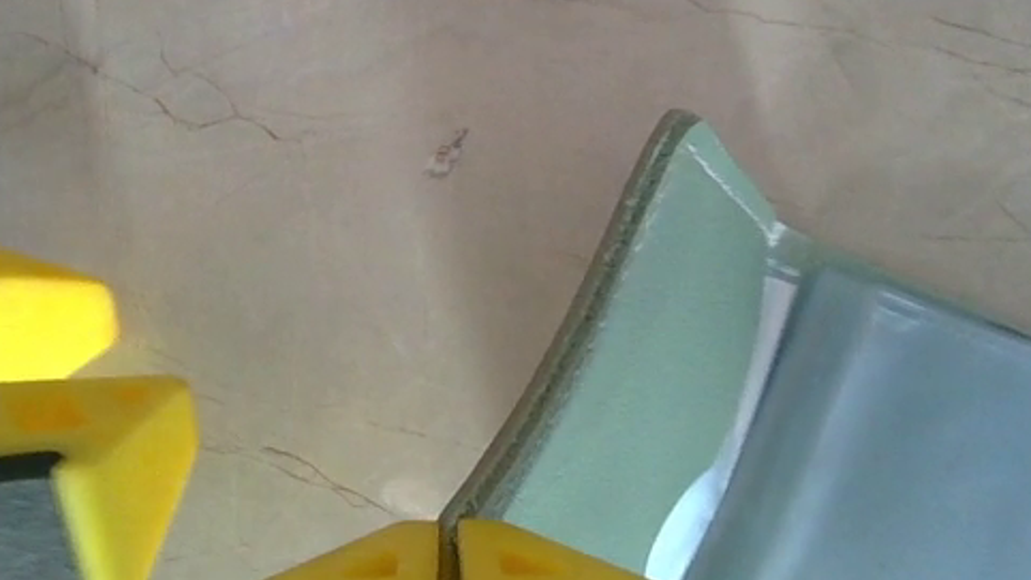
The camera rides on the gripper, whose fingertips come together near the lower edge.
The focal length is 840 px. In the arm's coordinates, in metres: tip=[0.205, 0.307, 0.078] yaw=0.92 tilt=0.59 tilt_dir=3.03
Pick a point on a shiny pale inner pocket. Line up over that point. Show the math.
Shiny pale inner pocket: at (961, 480)
Going straight down, the gripper lands at: (566, 449)
Offset right in the picture ~ 0.062 m
Offset up in the picture ~ 0.001 m
Picture right, in the arm's axes = (cos(yaw), sin(yaw)) = (cos(0.92), sin(0.92)) = (0.606, 0.796)
Picture up, in the arm's axes = (-sin(yaw), cos(yaw)) = (-0.796, 0.606)
Move = offset right * picture right + offset up * picture up = 0.062 * (0.606, 0.796) + 0.001 * (-0.796, 0.606) = (0.037, 0.050) m
Target = tip + move = (0.205, 0.307) + (0.037, 0.050) = (0.242, 0.357) m
Length of the move = sqrt(0.037**2 + 0.050**2) = 0.062 m
Lined up before the move (within 0.02 m)? 0.062 >= 0.02, so no
